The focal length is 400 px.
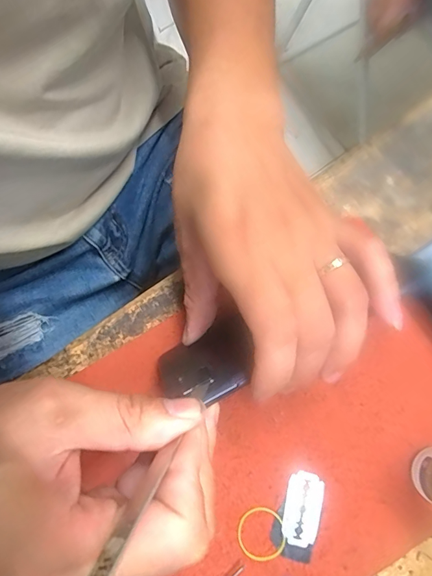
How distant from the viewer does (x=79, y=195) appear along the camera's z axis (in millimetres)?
358

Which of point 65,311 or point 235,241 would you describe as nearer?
point 235,241

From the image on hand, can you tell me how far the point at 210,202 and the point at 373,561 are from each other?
23.5 cm

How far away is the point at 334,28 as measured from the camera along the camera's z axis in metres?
1.007

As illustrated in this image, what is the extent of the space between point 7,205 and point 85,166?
0.070 meters

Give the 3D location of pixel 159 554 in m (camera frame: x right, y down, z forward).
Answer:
(-0.018, 0.085, 0.128)

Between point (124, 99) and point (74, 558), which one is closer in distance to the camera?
point (74, 558)

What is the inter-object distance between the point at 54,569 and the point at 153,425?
0.184ft

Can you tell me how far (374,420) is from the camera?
26.4cm

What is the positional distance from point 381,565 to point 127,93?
0.405 meters

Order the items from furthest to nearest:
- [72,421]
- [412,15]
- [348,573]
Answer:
1. [412,15]
2. [348,573]
3. [72,421]

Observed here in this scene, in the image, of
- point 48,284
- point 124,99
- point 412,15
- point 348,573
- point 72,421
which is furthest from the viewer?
point 412,15

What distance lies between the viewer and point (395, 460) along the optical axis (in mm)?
258

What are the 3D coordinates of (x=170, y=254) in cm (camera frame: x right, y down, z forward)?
(-4.9, -3.7, 44.1)

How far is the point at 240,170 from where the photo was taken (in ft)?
0.665

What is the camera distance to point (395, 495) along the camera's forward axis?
254mm

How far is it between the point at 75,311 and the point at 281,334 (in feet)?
1.074

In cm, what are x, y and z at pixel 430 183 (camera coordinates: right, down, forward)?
(15.7, -7.7, 29.8)

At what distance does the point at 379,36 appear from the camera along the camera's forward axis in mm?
674

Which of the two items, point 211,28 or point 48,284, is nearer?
point 211,28

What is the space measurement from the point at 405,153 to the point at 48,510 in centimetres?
31.1

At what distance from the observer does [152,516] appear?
0.439 feet

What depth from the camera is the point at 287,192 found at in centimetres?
20.3
